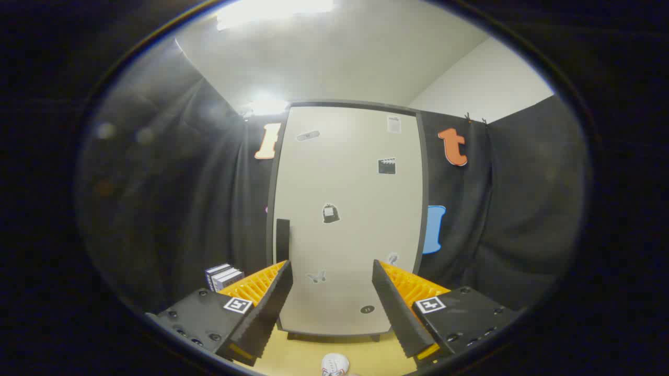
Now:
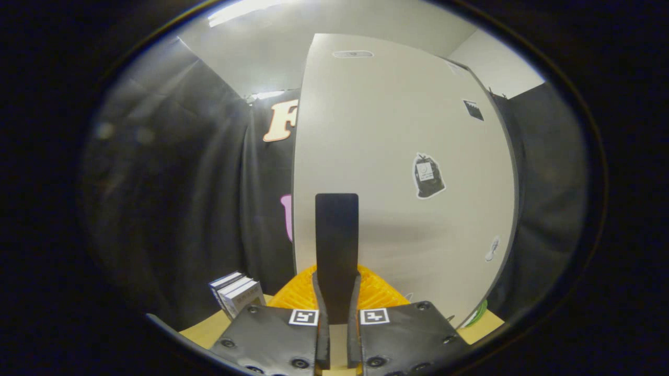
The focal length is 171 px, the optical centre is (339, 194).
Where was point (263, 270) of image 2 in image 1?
[246, 264]
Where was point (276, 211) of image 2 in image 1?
[261, 218]
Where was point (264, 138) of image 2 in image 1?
[255, 155]
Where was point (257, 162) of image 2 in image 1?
[248, 174]
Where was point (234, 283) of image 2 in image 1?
[225, 271]
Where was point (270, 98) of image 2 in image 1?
[264, 116]
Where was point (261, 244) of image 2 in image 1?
[246, 243]
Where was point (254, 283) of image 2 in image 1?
[239, 272]
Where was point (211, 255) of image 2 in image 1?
[205, 249]
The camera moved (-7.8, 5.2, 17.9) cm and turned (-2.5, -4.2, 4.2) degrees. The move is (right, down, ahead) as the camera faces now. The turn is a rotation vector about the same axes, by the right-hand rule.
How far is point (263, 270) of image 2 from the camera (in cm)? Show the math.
Same point in image 1: (246, 264)
Lens distortion: too large to triangulate
Estimated depth ~ 75.4 cm
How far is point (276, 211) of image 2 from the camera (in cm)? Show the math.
Same point in image 1: (261, 218)
Lens distortion: too large to triangulate
Estimated depth ~ 76.2 cm
